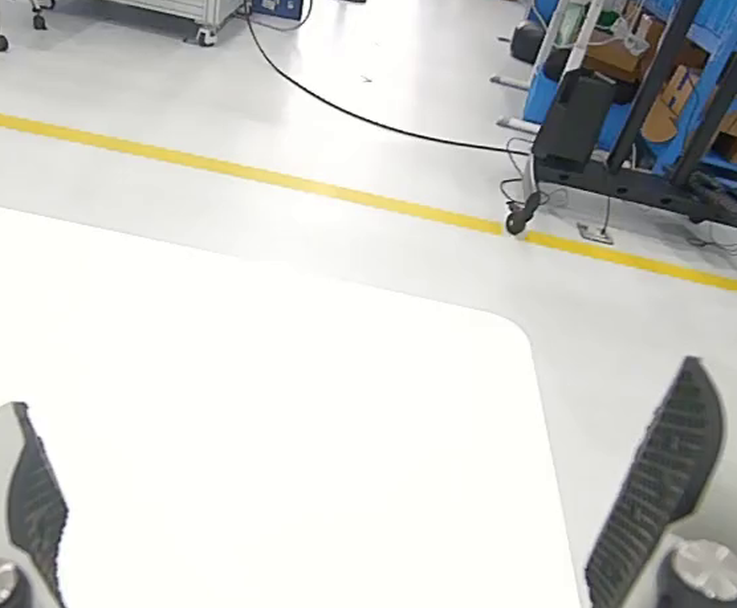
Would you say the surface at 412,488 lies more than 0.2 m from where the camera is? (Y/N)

Y

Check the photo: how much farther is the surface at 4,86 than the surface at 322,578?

approx. 1.99 m

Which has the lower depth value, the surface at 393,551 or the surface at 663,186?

the surface at 393,551

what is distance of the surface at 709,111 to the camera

approx. 2.49 m

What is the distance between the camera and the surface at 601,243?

approx. 2.26 m

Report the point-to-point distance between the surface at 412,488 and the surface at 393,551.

approx. 0.05 m

